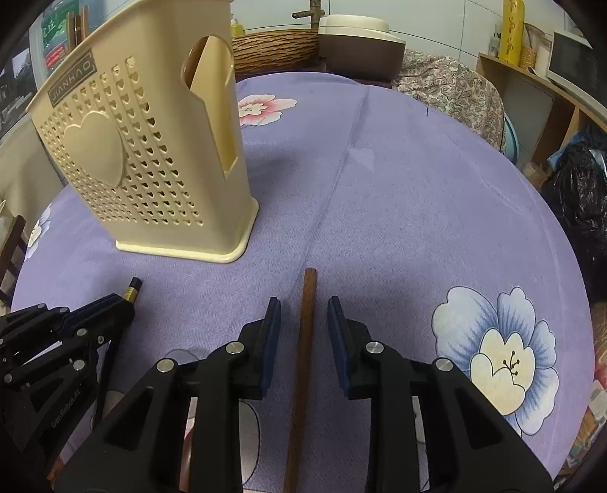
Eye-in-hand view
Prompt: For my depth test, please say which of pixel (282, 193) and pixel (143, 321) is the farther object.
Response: pixel (282, 193)

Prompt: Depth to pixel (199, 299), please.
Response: 13.4 centimeters

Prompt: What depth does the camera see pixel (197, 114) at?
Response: 7.8 centimeters

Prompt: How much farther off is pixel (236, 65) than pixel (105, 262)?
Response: 37.5 centimeters

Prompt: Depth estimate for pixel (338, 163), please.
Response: 21.2 centimeters

